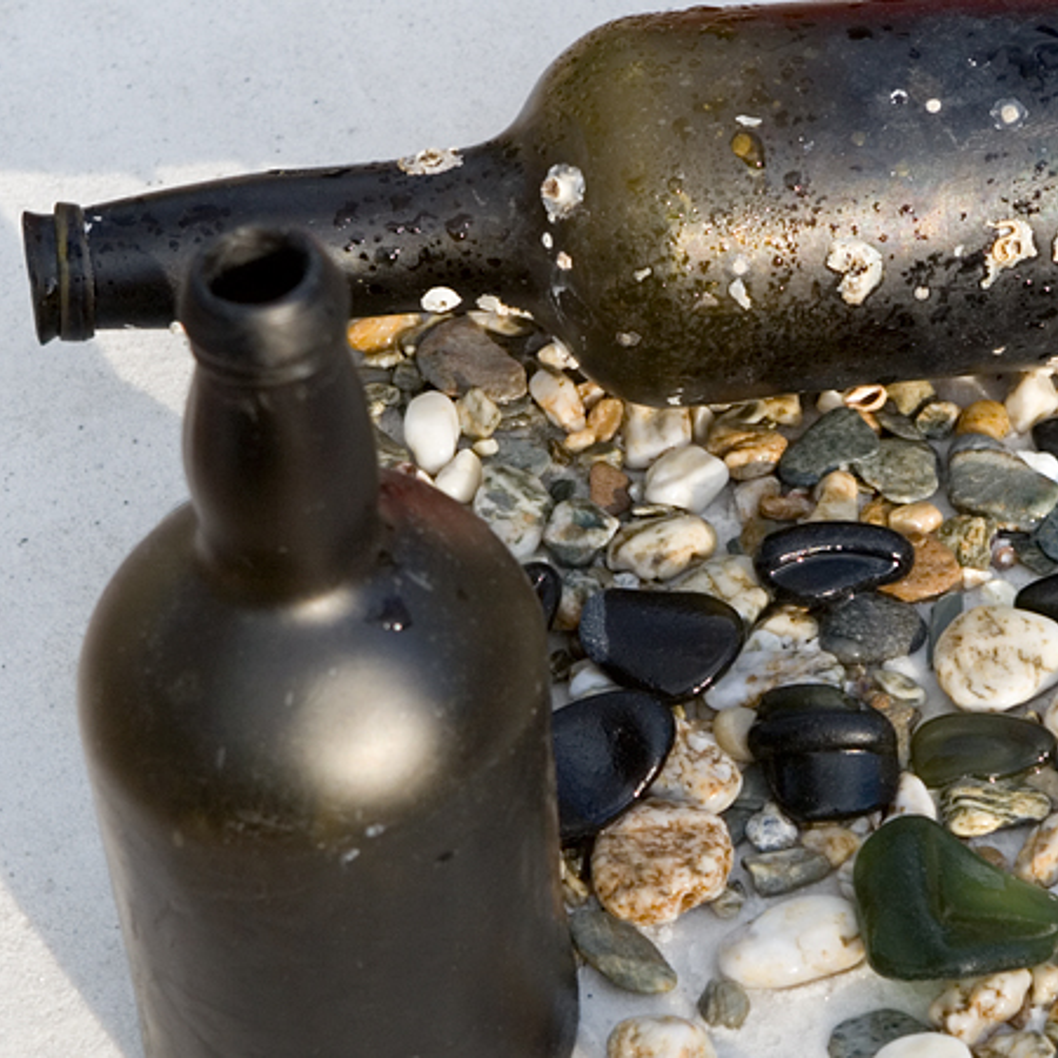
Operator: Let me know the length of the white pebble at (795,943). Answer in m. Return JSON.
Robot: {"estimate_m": 0.028}
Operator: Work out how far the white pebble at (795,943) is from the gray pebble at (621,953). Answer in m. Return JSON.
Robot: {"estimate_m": 0.034}
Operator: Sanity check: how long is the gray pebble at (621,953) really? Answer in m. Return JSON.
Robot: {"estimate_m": 0.024}
